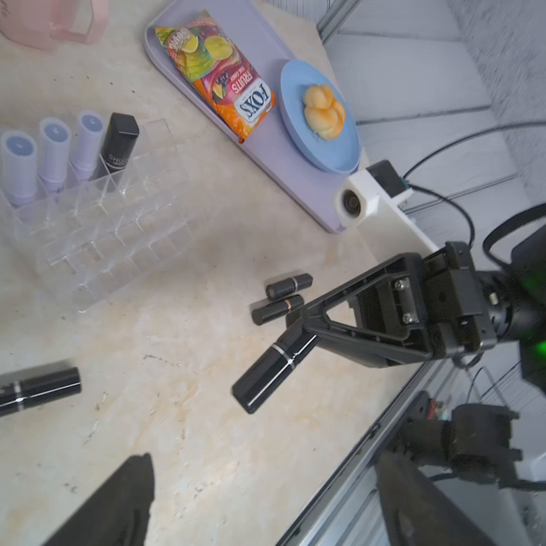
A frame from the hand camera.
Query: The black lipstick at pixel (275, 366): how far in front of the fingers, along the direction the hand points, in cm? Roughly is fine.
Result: About 8 centimeters, forward only.
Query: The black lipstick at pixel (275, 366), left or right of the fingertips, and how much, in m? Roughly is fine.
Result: About 0.01 meters right, I think.
